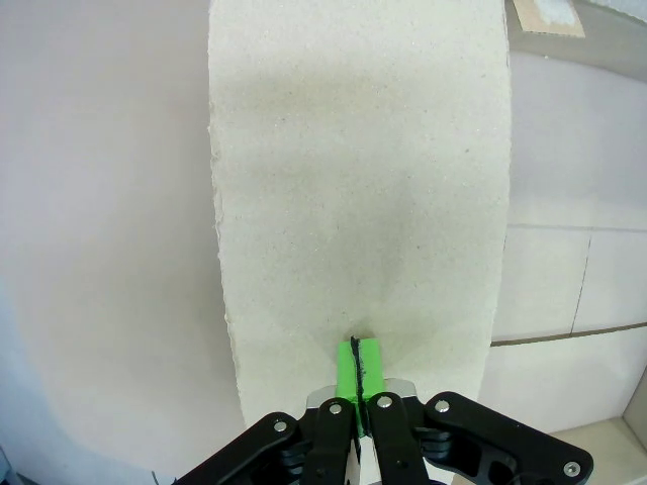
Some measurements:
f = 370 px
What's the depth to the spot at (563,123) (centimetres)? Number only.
21
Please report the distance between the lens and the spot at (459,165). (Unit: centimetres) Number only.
12
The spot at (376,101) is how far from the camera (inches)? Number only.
5
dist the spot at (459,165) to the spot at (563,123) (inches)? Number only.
6
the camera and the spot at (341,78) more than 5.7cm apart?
Yes
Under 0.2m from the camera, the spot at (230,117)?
Yes
